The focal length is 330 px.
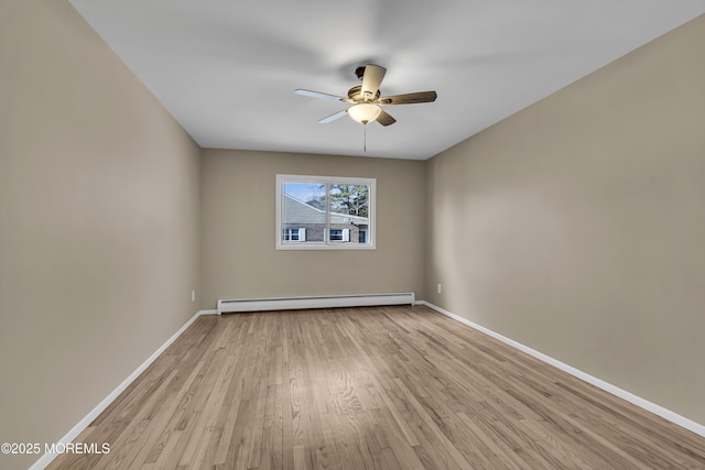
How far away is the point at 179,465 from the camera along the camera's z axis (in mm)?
1618

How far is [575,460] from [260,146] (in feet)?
15.3

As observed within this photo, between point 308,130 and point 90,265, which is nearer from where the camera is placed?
point 90,265

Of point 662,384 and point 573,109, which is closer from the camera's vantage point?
point 662,384

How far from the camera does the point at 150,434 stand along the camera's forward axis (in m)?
1.88

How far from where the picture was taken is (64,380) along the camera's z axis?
1.76m

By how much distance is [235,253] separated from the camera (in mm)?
4902

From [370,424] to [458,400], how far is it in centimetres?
71

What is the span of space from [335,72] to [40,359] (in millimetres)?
2575

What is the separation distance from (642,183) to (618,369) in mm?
1346

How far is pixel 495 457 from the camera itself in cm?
169

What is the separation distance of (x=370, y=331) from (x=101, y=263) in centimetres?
277

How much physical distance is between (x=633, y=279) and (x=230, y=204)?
15.4 feet

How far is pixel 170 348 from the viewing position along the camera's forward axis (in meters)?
3.33

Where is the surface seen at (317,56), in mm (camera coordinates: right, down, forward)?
(-254, -1308, 2387)

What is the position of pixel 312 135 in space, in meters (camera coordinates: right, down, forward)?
(-0.52, -1.29, 4.23)

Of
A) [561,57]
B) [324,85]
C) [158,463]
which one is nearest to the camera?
[158,463]

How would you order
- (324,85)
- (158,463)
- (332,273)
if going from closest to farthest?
1. (158,463)
2. (324,85)
3. (332,273)

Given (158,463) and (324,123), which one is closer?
(158,463)

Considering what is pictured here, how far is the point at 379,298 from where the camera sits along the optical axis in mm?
5332

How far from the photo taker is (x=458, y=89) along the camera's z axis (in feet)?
9.59

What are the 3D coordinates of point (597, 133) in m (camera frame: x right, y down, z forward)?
(1.94, -0.80, 2.57)

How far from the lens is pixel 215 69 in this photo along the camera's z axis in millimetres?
2580
